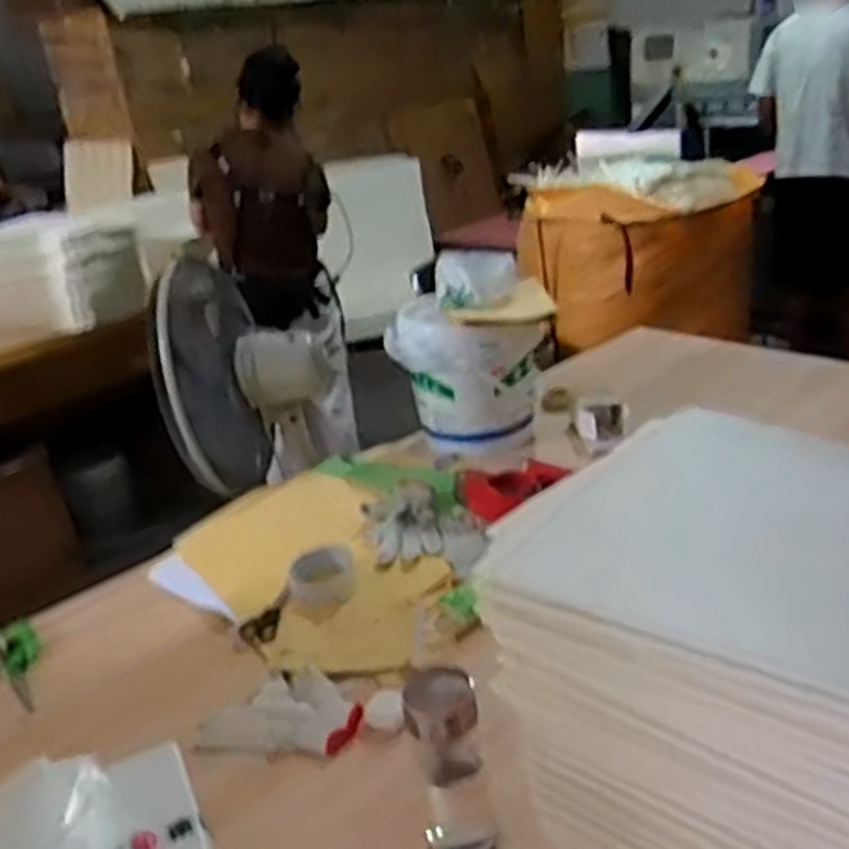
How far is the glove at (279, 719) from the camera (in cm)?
97.1
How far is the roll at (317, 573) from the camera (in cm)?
116.1
